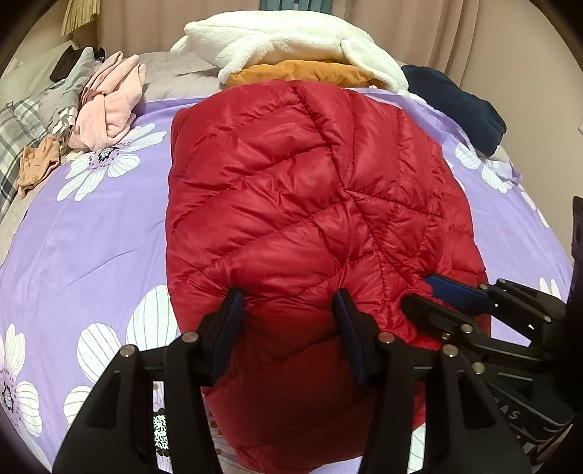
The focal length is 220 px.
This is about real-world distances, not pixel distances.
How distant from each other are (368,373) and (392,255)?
73 mm

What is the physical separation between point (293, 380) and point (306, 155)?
0.113 meters

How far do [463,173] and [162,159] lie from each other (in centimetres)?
51.8

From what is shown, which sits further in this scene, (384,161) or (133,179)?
(133,179)

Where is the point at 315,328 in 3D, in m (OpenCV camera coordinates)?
(0.012, 0.042, 0.105)

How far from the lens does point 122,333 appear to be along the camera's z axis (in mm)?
151

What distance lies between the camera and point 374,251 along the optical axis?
0.380ft

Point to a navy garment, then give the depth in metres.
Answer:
[456,106], 0.325 metres

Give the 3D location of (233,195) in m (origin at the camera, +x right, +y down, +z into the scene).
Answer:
(-0.029, -0.023, 0.109)

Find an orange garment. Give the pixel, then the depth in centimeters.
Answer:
(302,73), 34.2 centimeters

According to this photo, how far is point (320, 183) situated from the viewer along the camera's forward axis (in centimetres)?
10.9

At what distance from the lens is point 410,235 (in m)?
0.115

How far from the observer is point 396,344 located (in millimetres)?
65

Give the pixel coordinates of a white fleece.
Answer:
[292, 40]

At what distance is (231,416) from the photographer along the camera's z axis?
90mm

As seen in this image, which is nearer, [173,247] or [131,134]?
[173,247]

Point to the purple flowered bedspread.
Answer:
(91, 237)

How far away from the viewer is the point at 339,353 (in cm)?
9.7

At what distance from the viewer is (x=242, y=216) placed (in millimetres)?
107

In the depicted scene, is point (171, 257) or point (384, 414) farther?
point (171, 257)

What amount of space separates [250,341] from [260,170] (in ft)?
0.285
